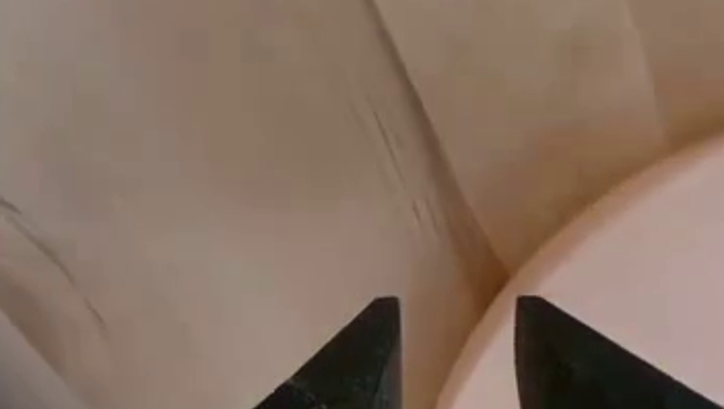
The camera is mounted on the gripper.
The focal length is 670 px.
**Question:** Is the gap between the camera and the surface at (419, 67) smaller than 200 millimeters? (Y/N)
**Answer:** Y

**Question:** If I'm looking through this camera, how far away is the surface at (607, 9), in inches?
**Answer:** around 4.9 inches

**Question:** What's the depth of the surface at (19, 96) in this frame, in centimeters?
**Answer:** around 11.7 centimeters

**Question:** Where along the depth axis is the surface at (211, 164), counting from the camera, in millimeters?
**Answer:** around 125 millimeters

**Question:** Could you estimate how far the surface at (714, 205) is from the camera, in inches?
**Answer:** around 5.4 inches

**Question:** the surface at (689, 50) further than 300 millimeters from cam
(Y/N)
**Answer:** N

